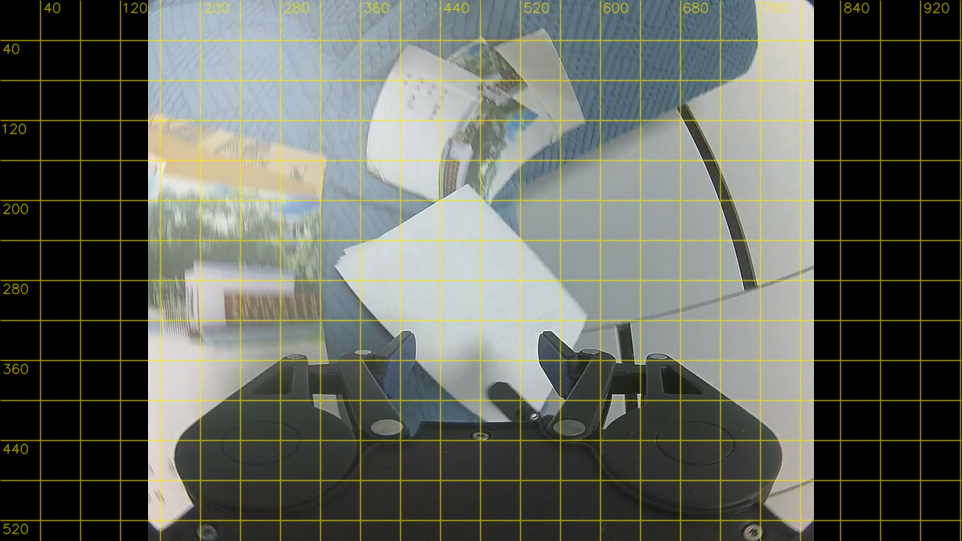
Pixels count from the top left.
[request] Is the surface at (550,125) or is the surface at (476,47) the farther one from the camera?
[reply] The surface at (550,125).
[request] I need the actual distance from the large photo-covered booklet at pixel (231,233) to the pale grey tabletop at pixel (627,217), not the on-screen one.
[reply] 21.9 inches.
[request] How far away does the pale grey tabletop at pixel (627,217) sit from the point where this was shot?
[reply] 19.9 inches.
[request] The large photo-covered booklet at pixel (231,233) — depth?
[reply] 4.9 inches.
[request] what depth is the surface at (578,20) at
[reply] 10.4 inches.
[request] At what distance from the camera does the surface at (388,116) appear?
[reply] 12.4 inches.
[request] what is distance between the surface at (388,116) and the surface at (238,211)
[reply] 9.0 inches.
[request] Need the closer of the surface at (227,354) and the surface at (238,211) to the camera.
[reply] The surface at (227,354).
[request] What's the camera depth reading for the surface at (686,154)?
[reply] 17.3 inches.
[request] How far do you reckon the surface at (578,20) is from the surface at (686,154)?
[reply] 12.8 inches.
